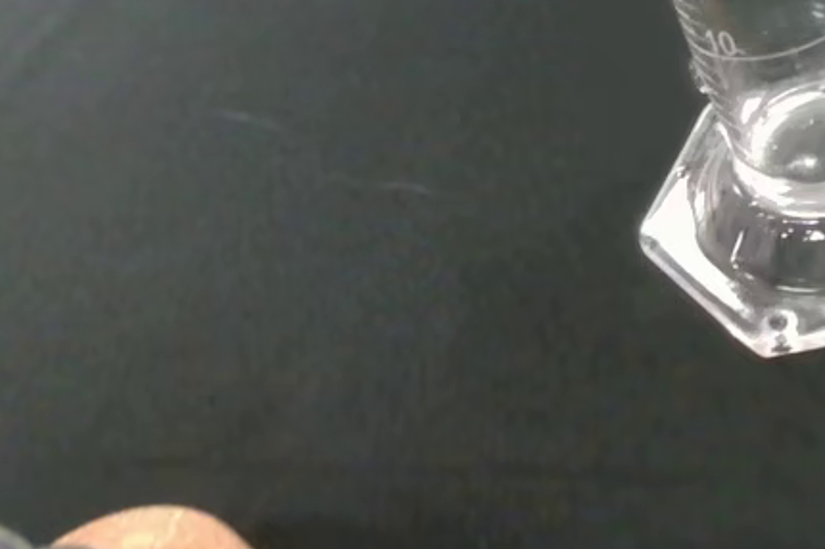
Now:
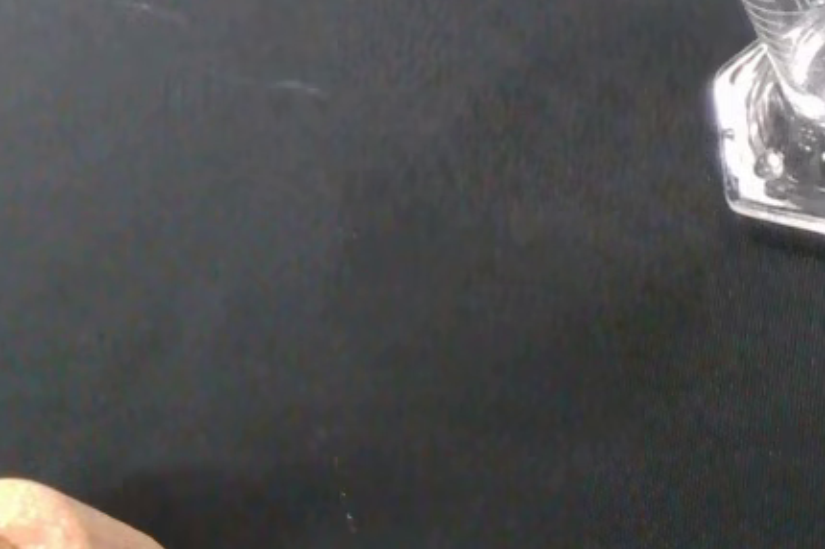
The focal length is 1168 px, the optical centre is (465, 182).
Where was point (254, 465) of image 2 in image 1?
[381, 515]
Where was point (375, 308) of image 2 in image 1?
[495, 377]
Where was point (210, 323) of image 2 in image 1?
[325, 390]
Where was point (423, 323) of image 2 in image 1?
[545, 391]
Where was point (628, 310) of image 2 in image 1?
[747, 380]
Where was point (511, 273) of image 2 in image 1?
[629, 348]
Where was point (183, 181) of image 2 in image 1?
[288, 266]
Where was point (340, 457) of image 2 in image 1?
[470, 508]
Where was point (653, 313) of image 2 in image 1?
[772, 383]
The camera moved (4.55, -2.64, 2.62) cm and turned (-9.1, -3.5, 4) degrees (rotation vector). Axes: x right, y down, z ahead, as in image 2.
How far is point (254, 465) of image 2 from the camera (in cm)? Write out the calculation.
In image 1: (381, 515)
Lens distortion: small
Without the rotation = (381, 515) rotated by (9.1, 3.5, -4) degrees = (470, 324)
Disparity in x = 470 − 254 = 216 px
Pixels from centre = 470 − 465 = 5 px
Depth = (focal length × move right − pixels from centre × move ahead) ÷ disparity = (1168 × 4.55 − 5 × 2.62) ÷ 216 = (5314.4 − 13.1) ÷ 216 = 5301.3 ÷ 216 = 24.5 cm
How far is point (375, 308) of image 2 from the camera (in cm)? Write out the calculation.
In image 1: (495, 377)
Lens distortion: small
Without the rotation = (495, 377) rotated by (9.1, 3.5, -4) degrees = (573, 185)
Disparity in x = 573 − 375 = 198 px
Pixels from centre = 573 − 465 = 108 px
Depth = (focal length × move right − pixels from centre × move ahead) ÷ disparity = (1168 × 4.55 − 108 × 2.62) ÷ 198 = (5314.4 − 282.96) ÷ 198 = 5031.44 ÷ 198 = 25.4 cm
